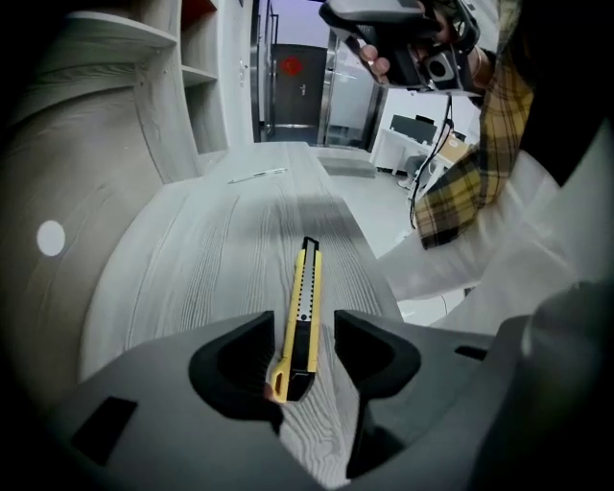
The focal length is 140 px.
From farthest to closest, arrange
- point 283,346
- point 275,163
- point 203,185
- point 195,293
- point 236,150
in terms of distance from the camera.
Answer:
point 236,150 → point 275,163 → point 203,185 → point 195,293 → point 283,346

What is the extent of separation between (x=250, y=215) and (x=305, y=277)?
140mm

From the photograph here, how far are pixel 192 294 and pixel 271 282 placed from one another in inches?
3.67

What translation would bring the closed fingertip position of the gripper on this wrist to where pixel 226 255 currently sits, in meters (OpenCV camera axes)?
(-0.108, -0.038, 0.060)

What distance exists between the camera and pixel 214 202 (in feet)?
0.788

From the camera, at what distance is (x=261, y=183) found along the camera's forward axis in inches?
11.43

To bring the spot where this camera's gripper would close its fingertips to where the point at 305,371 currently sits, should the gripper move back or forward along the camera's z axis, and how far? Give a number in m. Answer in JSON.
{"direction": "back", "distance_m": 0.022}

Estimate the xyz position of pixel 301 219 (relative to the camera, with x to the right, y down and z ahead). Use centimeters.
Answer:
(-0.7, -3.8, 22.2)

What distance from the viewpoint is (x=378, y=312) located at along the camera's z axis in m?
0.135

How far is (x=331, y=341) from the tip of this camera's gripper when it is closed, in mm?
40

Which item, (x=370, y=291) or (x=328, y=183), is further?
(x=328, y=183)

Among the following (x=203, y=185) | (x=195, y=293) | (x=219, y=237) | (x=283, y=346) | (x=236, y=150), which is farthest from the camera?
(x=236, y=150)

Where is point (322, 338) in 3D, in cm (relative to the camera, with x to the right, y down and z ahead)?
(1.5, 8.7, 11.9)

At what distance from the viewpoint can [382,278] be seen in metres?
0.162

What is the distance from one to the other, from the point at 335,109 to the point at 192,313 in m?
1.915

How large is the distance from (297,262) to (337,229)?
0.284ft

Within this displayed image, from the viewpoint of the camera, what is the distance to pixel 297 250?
0.182 m

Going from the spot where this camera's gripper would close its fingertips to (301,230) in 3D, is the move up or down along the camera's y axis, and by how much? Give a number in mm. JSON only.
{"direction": "up", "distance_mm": 72}

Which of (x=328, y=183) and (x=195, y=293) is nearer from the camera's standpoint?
(x=195, y=293)

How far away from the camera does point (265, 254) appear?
0.175 metres

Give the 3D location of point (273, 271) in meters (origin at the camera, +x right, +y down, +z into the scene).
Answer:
(-0.037, 0.033, 0.161)

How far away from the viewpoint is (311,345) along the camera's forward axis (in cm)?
10.4

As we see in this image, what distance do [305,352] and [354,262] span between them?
0.384 ft

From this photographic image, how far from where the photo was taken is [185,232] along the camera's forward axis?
0.621 feet

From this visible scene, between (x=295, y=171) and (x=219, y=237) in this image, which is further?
(x=295, y=171)

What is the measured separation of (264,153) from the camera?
432 millimetres

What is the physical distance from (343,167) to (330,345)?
1.669 m
